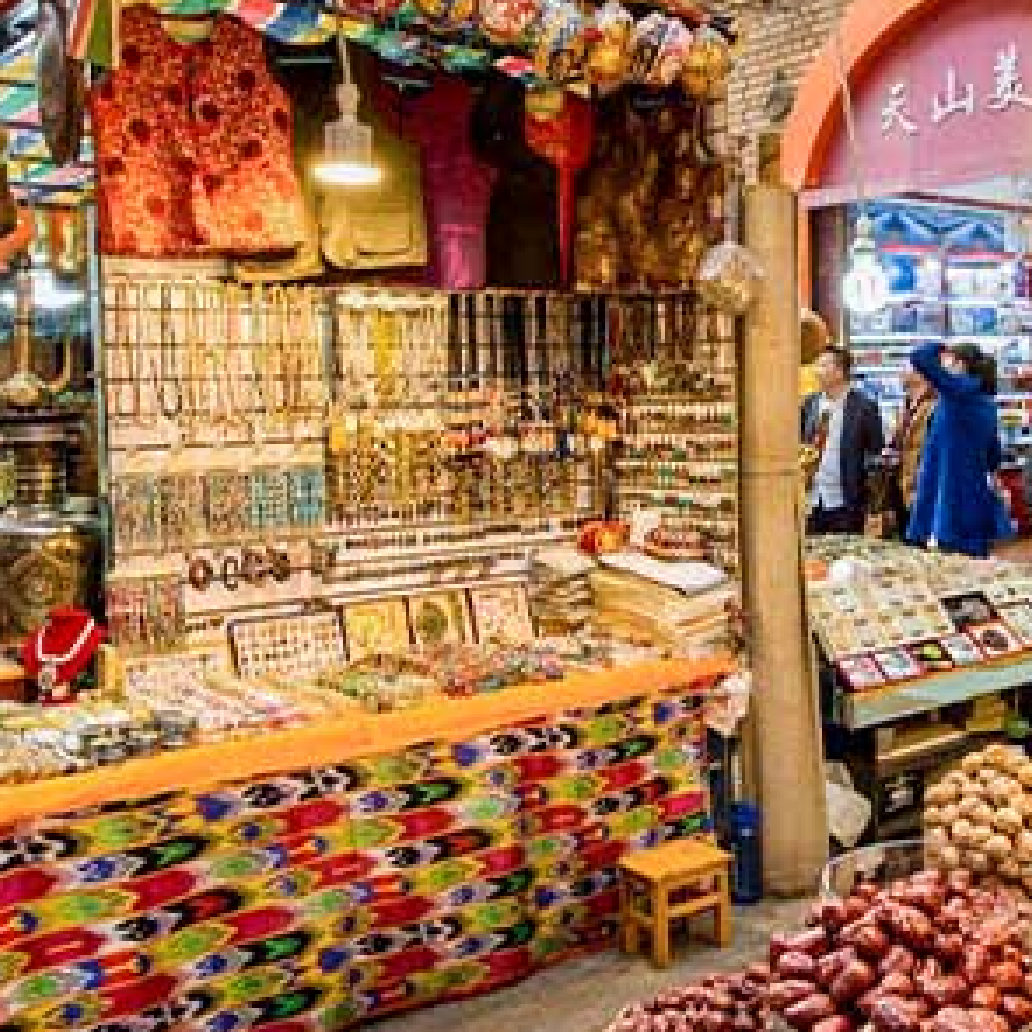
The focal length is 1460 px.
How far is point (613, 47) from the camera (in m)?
4.344
